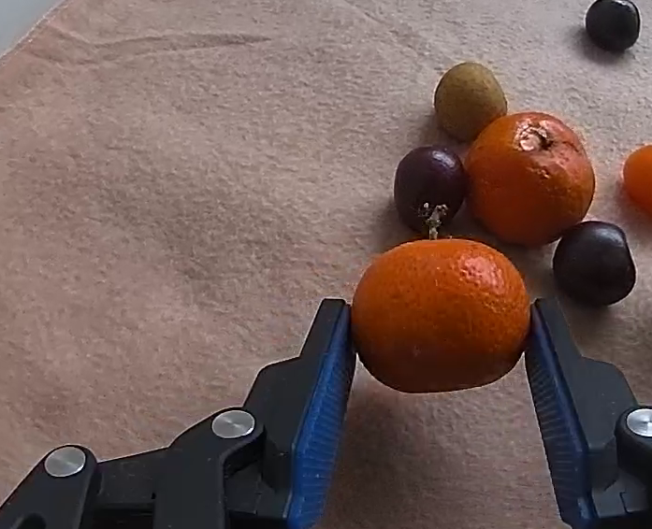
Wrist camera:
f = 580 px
Compared with point <105, 504>, point <501, 193> is farther from the lens by 0.080 m.
The camera sees point <49, 185> at a depth of 0.160 m.
Between point <586, 370> and point <253, 105>, the one lying at greater depth is point <253, 105>.
Measured from the camera, point <544, 28> is 0.234 m away.
Point <79, 478> has a depth from the camera of 0.075 m.
Straight-line distance, point <79, 478> to point <544, 28>: 0.251 m.
